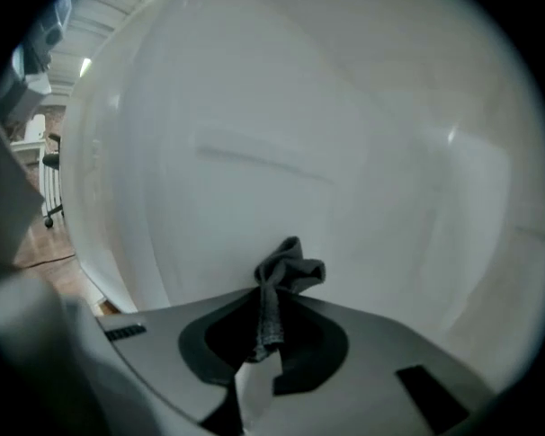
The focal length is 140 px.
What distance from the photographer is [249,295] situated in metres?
0.088

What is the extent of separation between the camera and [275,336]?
0.069m

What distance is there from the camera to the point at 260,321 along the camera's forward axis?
0.260 feet

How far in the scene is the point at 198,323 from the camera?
49 millimetres

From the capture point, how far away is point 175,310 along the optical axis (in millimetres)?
54

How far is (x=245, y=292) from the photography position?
9.1 centimetres
